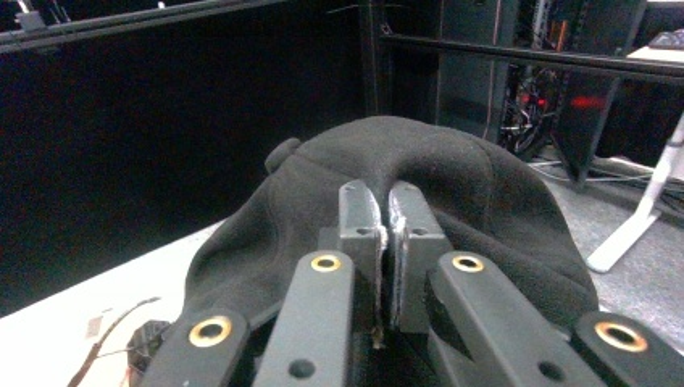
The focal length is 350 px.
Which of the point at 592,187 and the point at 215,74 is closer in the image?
the point at 215,74

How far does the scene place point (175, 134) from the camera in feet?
3.991

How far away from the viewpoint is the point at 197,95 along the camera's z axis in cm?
119.7

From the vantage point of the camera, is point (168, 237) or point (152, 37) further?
point (168, 237)

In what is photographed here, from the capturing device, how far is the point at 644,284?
1.190 meters

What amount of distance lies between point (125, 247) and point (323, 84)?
3.272 feet

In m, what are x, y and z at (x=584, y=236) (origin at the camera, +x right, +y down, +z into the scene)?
(0.993, 0.176, 1.420)

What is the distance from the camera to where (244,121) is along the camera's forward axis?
1328 millimetres

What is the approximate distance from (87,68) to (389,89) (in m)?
1.116

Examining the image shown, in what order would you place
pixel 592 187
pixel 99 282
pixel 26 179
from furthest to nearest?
1. pixel 592 187
2. pixel 99 282
3. pixel 26 179

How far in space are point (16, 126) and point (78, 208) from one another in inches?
11.92

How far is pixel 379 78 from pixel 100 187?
3.735ft

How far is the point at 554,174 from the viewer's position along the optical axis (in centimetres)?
180.3

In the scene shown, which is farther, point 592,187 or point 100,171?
point 592,187

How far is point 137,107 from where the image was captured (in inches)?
43.96

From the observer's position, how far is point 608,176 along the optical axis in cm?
169.7

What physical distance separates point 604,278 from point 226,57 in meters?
1.533

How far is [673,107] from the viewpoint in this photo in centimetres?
156.8

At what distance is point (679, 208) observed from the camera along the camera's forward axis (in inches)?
57.83

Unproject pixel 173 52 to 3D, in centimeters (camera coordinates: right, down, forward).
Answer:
(-53.0, -44.5, 110.1)

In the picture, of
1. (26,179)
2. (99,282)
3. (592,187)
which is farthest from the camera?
(592,187)

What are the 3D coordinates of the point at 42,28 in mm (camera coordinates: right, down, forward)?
(-767, -424, 896)

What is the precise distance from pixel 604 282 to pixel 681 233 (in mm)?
464
